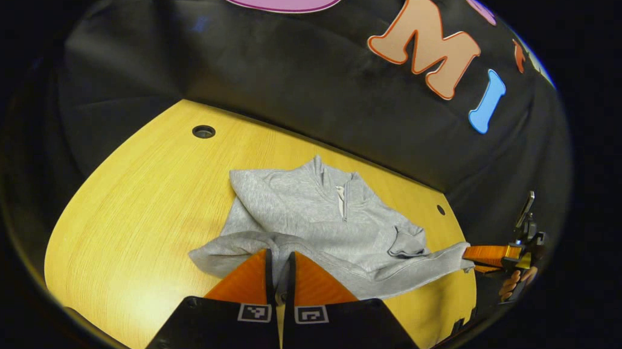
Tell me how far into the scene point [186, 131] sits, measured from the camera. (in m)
around 0.38 m
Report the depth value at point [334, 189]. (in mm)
around 410 mm
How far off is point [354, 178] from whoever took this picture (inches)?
around 18 in
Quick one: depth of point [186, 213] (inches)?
around 10 in
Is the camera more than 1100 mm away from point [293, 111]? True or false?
false
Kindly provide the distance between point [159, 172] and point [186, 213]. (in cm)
around 12 cm
